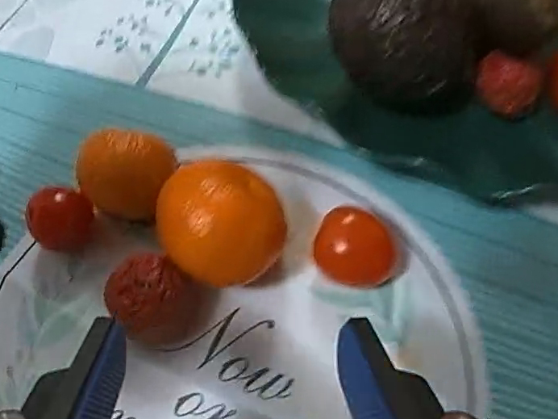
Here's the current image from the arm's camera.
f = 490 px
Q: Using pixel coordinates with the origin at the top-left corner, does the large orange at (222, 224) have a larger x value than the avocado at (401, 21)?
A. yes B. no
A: B
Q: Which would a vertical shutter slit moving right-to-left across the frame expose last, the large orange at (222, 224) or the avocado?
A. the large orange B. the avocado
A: A
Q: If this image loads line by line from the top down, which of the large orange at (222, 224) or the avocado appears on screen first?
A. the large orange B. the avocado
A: B
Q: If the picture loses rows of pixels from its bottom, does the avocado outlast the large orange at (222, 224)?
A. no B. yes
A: B
